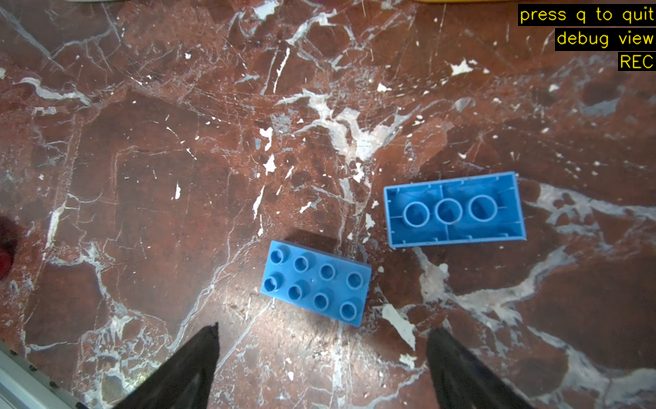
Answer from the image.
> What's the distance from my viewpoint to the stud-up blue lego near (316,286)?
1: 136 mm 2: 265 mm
1
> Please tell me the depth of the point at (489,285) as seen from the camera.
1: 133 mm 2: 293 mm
1
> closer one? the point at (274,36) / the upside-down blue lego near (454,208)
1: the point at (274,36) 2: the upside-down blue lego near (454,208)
2
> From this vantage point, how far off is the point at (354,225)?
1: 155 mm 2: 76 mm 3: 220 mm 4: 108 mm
1
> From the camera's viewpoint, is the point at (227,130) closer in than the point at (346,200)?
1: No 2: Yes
1
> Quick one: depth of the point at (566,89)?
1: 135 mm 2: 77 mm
1
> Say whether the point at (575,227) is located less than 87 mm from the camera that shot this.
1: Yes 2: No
2
